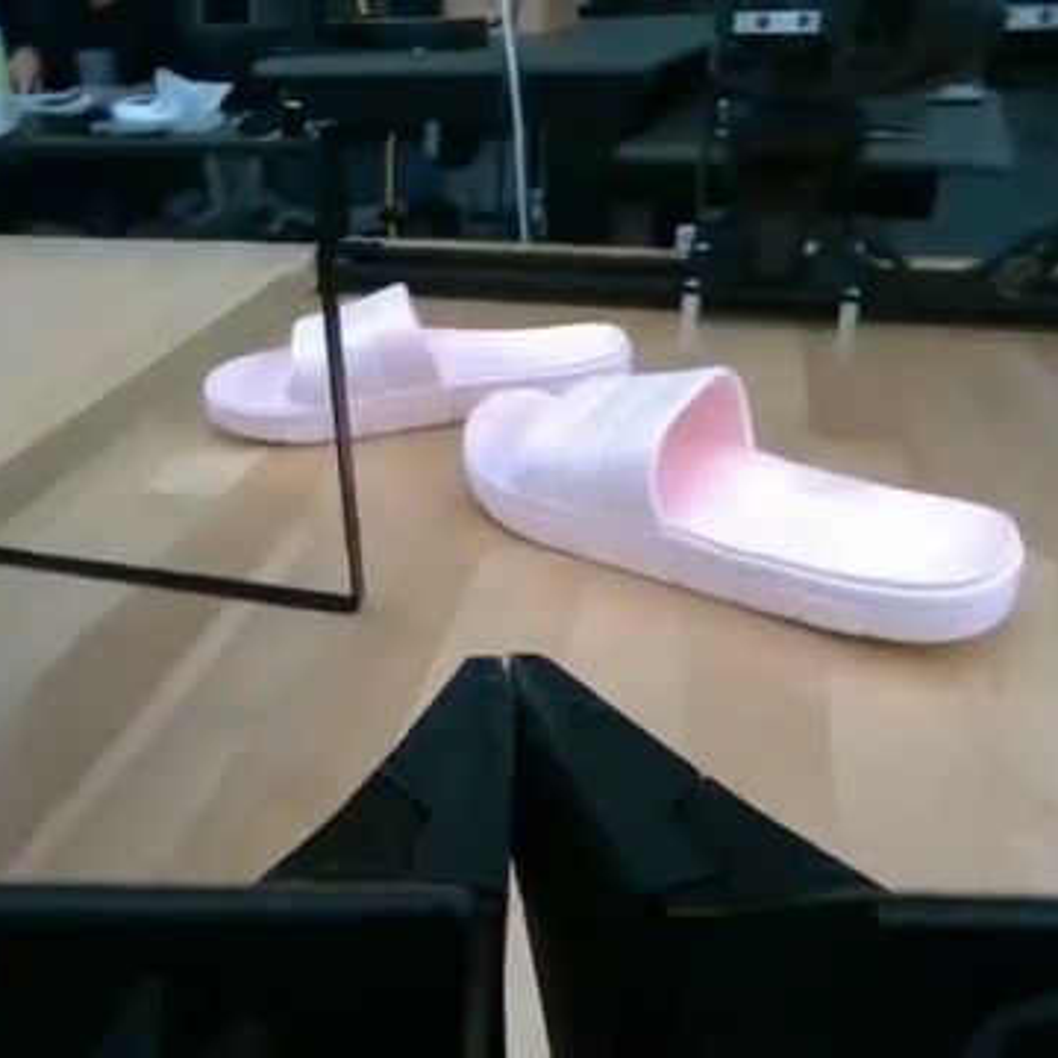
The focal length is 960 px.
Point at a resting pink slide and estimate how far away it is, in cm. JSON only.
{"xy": [621, 471], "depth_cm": 38.5}
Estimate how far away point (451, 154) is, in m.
1.08
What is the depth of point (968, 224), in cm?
84.4
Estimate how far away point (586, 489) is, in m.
0.40
